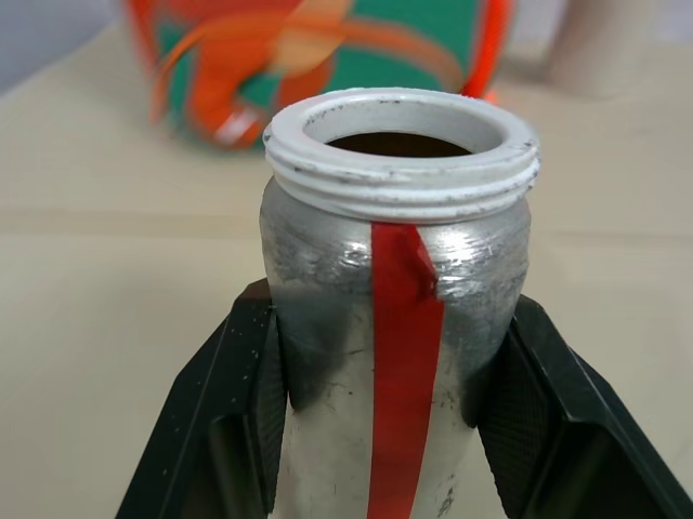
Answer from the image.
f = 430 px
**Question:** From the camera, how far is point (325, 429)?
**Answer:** 7.5 cm

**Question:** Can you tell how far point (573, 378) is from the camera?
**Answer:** 6.1 cm

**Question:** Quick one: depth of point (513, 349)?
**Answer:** 6.8 cm

